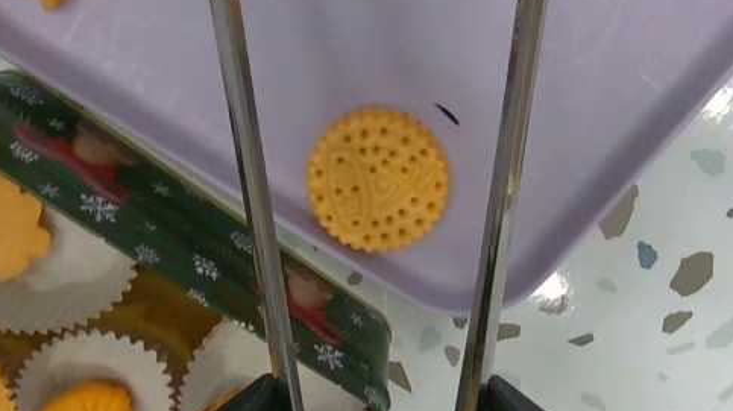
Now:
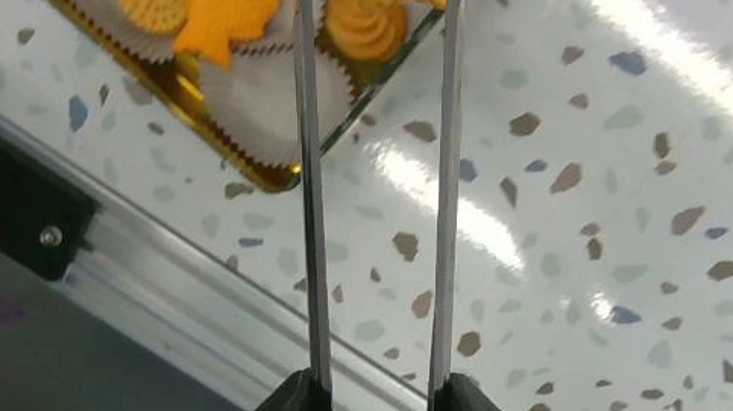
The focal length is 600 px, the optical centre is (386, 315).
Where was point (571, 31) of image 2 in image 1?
hidden
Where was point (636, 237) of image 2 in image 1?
out of view
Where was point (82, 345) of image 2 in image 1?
out of view
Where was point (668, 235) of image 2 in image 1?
out of view
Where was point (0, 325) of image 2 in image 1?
out of view
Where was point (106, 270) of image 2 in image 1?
out of view
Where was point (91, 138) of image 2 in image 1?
out of view
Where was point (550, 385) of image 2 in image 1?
out of view
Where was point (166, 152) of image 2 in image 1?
out of view
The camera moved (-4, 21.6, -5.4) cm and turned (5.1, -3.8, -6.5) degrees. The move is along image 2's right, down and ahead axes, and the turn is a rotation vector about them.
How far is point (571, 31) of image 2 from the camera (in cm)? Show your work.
In image 1: hidden, so can't triangulate
Estimated depth ~ 30.7 cm
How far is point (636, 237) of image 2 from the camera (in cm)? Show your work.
In image 1: out of view, so can't triangulate
Estimated depth ~ 34.7 cm
